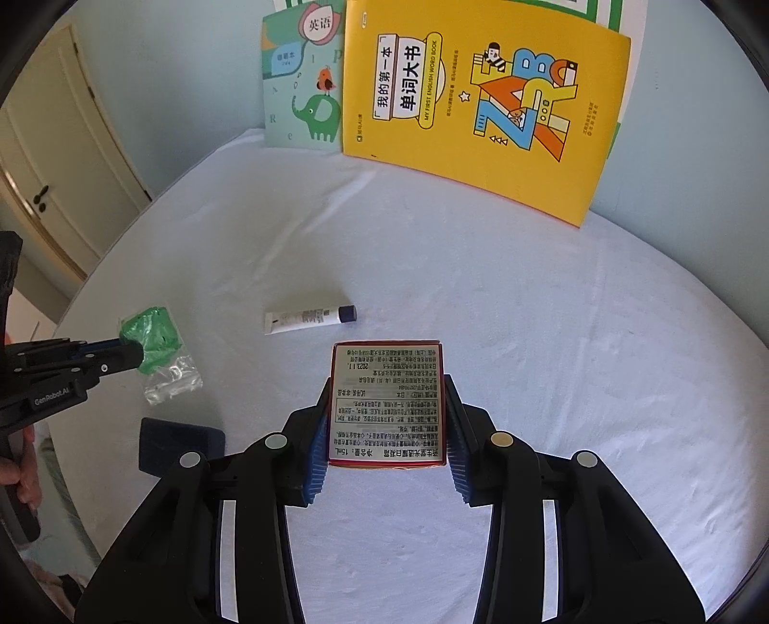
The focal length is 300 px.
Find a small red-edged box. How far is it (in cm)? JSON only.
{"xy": [387, 403], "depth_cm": 9.6}
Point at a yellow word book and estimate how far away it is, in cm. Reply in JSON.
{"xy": [481, 106], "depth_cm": 24.8}
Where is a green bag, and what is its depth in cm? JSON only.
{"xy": [156, 346], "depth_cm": 16.6}
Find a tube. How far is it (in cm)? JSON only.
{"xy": [308, 319], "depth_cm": 23.5}
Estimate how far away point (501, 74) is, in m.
0.21
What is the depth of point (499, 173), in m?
0.29
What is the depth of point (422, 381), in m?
0.10
